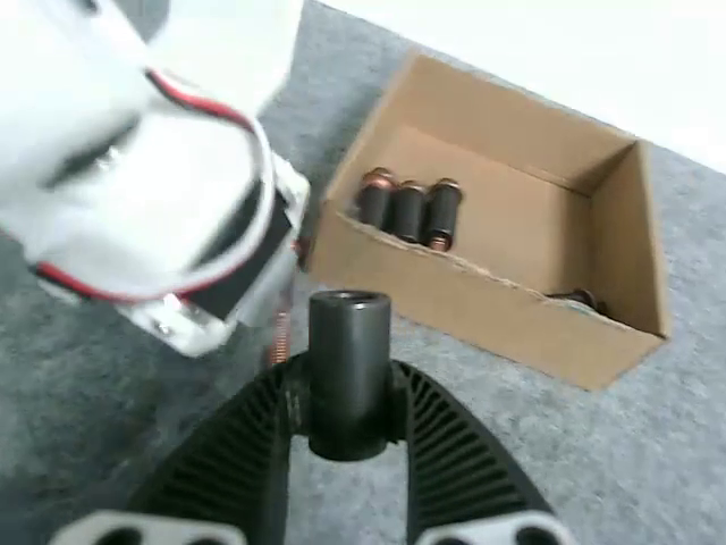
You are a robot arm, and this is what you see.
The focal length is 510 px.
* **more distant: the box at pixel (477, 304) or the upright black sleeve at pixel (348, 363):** the box
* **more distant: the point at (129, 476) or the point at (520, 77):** the point at (520, 77)
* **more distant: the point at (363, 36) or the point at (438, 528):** the point at (363, 36)
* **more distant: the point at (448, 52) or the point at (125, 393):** the point at (448, 52)
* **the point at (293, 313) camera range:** 229 mm
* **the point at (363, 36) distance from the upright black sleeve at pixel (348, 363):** 373 mm
